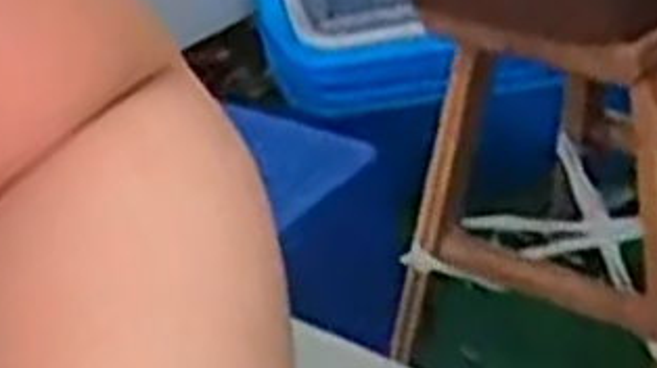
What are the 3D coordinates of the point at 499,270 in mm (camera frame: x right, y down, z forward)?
(164, 83, 1477)

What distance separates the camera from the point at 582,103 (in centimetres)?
167.5

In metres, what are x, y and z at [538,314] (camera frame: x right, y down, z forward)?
(0.251, 0.156, 1.831)

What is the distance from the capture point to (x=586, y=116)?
5.491ft

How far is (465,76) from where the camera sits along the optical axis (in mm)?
1400

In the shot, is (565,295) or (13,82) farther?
(565,295)

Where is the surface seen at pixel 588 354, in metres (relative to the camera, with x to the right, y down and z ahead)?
(0.300, 0.197, 1.769)

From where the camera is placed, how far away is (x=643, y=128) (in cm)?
134.3

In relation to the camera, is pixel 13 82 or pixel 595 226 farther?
pixel 595 226

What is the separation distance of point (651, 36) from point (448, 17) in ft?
0.633

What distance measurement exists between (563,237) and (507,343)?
301 mm

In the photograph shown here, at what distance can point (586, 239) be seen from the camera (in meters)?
1.563

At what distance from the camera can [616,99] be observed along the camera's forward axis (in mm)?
1625

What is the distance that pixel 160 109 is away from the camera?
1.106ft

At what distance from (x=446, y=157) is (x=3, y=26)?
1.192 meters

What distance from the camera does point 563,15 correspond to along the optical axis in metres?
1.245

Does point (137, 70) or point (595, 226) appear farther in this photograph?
point (595, 226)

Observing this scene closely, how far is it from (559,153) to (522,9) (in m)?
0.440

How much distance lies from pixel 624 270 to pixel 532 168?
0.267m

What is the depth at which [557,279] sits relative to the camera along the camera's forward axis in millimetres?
1428

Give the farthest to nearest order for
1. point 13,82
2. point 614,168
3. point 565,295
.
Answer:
1. point 614,168
2. point 565,295
3. point 13,82

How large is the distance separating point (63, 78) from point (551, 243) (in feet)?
4.291

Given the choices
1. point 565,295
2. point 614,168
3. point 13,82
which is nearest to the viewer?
point 13,82
